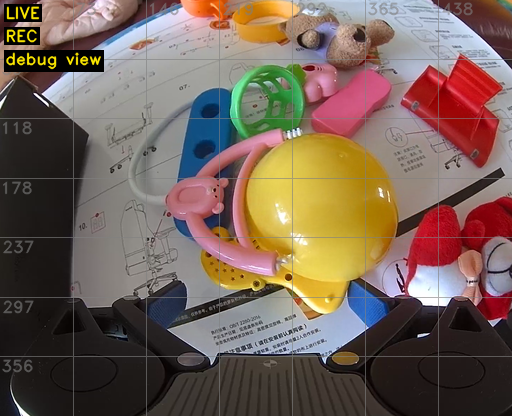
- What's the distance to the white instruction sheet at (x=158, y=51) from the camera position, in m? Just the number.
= 0.287
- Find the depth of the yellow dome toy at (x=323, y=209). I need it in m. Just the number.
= 0.123
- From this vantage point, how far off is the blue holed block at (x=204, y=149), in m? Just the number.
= 0.200
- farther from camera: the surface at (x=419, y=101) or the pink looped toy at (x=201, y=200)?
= surface at (x=419, y=101)
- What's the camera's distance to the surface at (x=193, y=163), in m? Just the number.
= 0.191
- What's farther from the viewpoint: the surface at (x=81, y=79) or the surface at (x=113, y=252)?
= surface at (x=81, y=79)
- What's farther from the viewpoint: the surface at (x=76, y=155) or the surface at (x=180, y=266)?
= surface at (x=76, y=155)
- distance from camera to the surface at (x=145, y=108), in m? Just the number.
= 0.247
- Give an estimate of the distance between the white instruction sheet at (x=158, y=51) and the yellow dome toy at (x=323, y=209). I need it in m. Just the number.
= 0.311
